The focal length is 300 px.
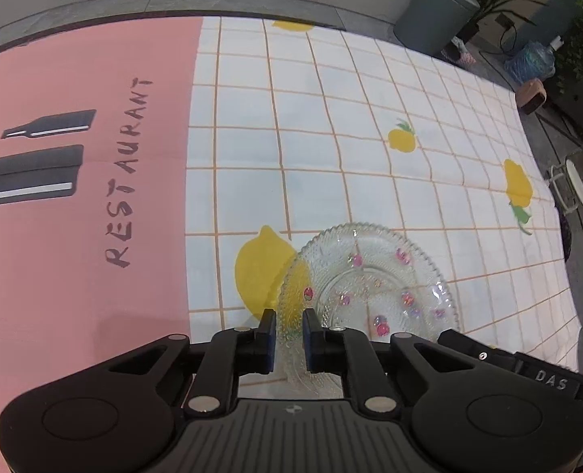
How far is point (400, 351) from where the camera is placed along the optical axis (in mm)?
83

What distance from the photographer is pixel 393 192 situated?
0.245 m

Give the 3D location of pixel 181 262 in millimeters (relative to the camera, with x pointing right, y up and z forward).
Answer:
(-69, -16, 180)

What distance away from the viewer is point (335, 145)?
244 mm

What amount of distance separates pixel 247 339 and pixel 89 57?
0.304 metres

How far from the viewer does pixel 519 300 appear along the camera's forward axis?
0.858 ft

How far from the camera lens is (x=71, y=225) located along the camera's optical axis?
6.45 inches

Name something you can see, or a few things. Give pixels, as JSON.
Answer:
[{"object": "glass plate", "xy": [372, 282]}]

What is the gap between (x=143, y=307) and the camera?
16.5 cm

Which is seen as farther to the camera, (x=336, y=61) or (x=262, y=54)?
(x=336, y=61)

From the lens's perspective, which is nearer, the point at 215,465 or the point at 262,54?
the point at 215,465

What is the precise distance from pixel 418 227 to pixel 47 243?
288mm

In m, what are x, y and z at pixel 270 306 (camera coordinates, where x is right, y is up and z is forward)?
(-0.014, -0.045, 0.188)

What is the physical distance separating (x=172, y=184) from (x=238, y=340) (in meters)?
0.136

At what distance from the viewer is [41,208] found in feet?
0.522

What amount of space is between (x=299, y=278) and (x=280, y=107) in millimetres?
151

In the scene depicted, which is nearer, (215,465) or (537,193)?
(215,465)

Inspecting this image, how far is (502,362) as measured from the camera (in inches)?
5.23
